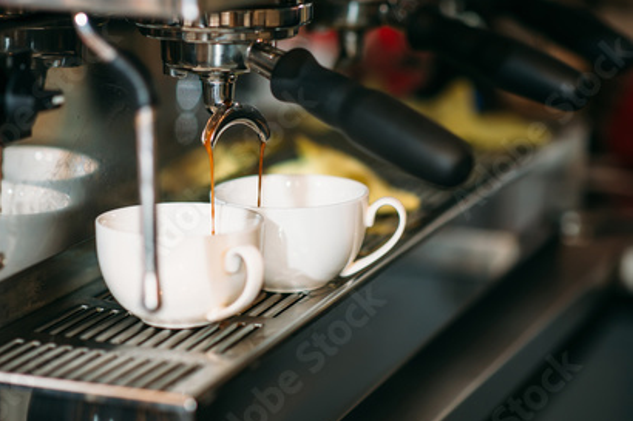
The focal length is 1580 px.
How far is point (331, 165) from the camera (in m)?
1.102
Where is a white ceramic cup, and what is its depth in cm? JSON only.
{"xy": [311, 225], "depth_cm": 84.9}
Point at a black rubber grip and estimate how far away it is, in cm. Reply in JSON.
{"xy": [372, 121], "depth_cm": 77.5}
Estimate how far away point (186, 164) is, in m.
0.943
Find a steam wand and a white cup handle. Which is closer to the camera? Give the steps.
Steam wand: at (144, 148), depth: about 72.6 cm
White cup handle: at (385, 245), depth: about 91.4 cm
Comparison: 72.6 < 91.4
Closer to the camera: steam wand
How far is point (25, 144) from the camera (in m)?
0.795
